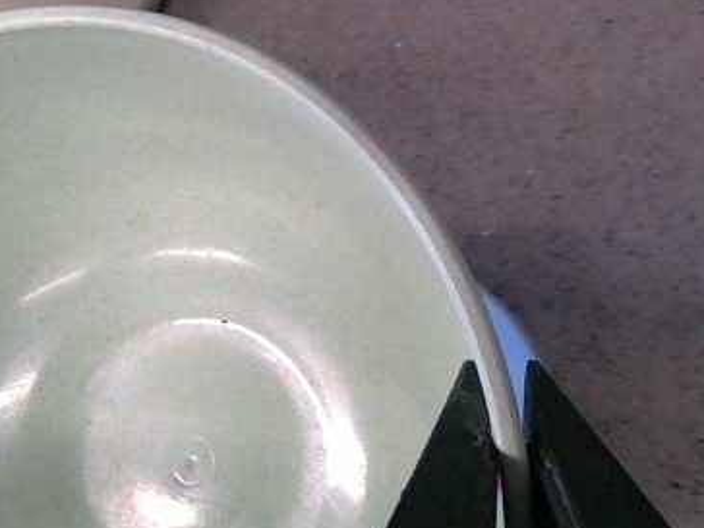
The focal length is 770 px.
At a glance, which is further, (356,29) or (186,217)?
(356,29)

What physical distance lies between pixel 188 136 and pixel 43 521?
0.262 ft

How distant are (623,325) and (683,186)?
57 millimetres

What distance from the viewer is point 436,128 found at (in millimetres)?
312

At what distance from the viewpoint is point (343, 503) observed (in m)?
0.138

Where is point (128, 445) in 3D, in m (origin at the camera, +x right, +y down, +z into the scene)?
(-0.042, 0.034, 0.151)

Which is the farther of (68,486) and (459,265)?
(68,486)

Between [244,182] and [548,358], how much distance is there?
6.35 inches

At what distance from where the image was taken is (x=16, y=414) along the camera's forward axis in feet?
0.505

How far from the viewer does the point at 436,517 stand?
7.3cm

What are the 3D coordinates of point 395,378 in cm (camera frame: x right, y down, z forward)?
(0.7, 1.9, 12.9)

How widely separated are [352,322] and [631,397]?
0.148m

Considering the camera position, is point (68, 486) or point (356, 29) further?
point (356, 29)

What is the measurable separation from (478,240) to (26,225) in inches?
6.97

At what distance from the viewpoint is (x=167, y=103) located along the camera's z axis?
11.8 cm

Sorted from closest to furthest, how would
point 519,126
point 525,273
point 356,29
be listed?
point 525,273, point 519,126, point 356,29

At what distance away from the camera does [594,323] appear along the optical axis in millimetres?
259

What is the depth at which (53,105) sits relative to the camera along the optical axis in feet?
0.401

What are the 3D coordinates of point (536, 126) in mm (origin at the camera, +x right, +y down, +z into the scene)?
(73, -54, 297)

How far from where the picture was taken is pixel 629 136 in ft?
0.923

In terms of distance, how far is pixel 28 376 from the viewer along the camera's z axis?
0.154 meters

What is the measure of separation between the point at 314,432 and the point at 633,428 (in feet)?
0.464

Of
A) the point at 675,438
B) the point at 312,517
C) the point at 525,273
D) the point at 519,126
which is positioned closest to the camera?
the point at 312,517
